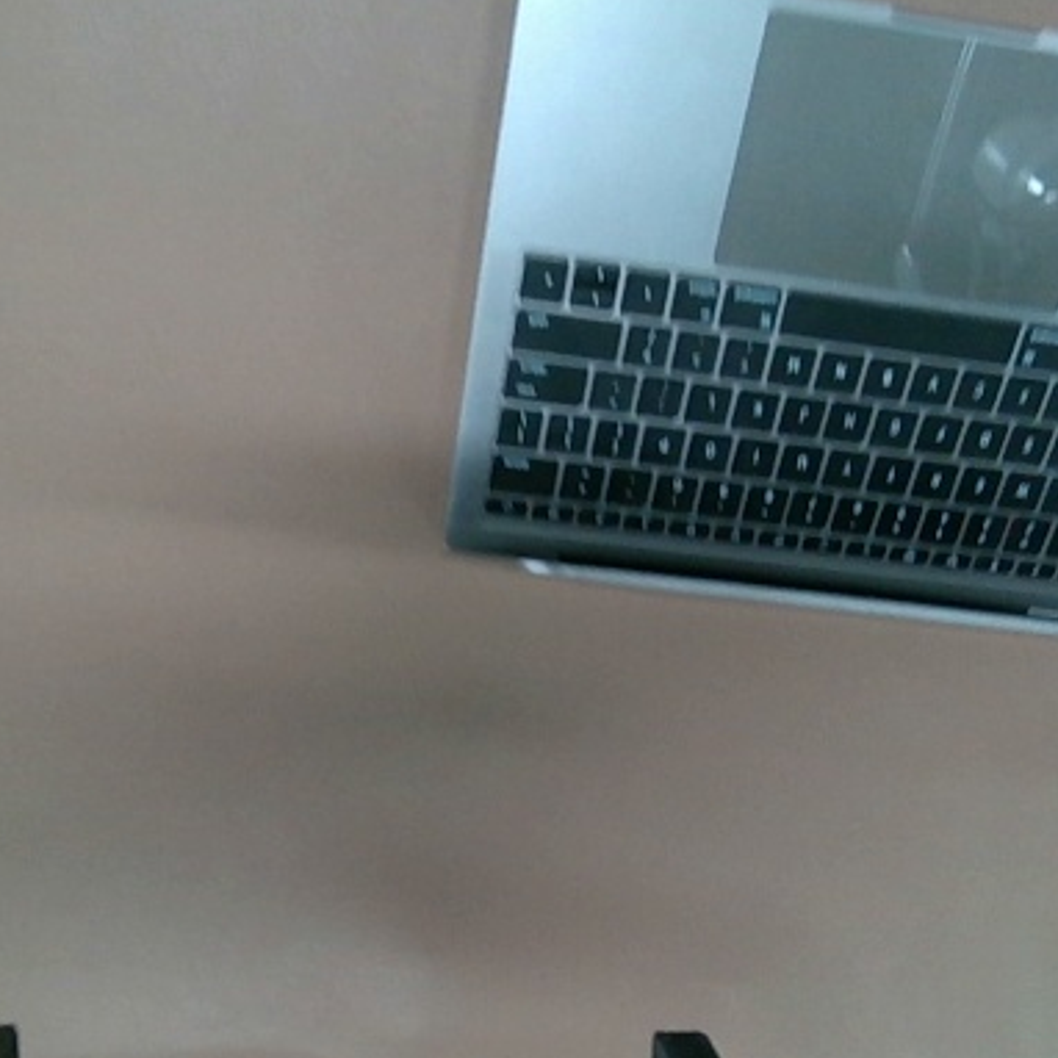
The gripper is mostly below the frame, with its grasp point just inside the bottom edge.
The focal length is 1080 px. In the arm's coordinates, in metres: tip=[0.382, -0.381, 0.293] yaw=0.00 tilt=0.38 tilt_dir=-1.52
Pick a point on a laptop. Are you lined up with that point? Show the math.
Laptop: at (876, 303)
Where the gripper would land: (361, 471)
Gap right in the picture ≈ 0.195 m
Gap up in the picture ≈ 0.060 m
Picture right, in the arm's axes = (cos(yaw), sin(yaw)) = (cos(0.00), sin(0.00)) = (1.000, 0.000)
Picture up, in the arm's axes = (-sin(yaw), cos(yaw)) = (0.000, 1.000)
Move = gap right * picture right + gap up * picture up = 0.195 * (1.000, 0.000) + 0.060 * (0.000, 1.000) = (0.195, 0.060) m
New position = tip + move = (0.382, -0.381) + (0.195, 0.060) = (0.577, -0.321) m
Length of the move = sqrt(0.195^2 + 0.060^2) = 0.204 m
Lined up (within 0.02 m)? 0.204 >= 0.02, so no
